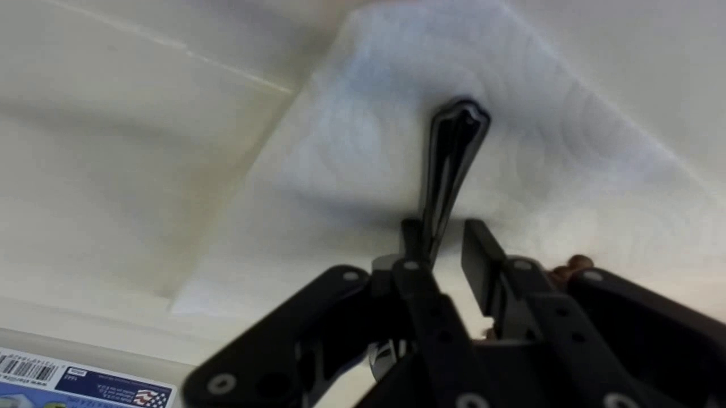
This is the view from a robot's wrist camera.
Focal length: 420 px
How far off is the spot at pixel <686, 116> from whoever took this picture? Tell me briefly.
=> Roughly 0.136 m.
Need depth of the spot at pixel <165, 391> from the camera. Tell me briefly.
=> It's 0.223 m away.
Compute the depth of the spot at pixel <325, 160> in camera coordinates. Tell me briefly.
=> Approximately 0.145 m.
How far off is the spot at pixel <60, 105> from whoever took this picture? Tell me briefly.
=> The spot at pixel <60, 105> sits about 0.130 m away.
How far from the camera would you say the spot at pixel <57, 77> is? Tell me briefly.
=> I'd say 0.125 m.
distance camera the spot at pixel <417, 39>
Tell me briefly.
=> Roughly 0.117 m from the viewpoint.
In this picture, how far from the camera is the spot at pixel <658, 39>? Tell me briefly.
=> 0.119 m from the camera.
